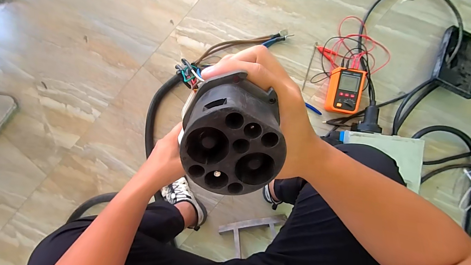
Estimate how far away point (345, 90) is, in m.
0.734
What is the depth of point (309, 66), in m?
0.801
